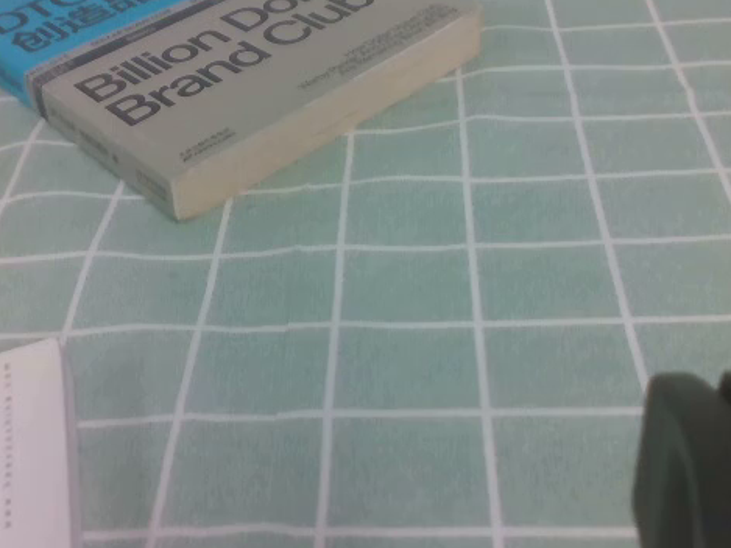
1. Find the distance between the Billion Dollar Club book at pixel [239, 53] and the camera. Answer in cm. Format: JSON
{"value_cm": 41.4}
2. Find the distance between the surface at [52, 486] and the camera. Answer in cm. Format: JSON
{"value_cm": 26.2}
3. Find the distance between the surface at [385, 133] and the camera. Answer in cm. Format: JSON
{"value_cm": 39.9}
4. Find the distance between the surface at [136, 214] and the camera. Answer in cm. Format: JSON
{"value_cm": 37.1}
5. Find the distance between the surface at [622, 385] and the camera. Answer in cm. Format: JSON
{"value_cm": 28.7}
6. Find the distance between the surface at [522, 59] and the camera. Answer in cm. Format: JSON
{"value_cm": 43.6}
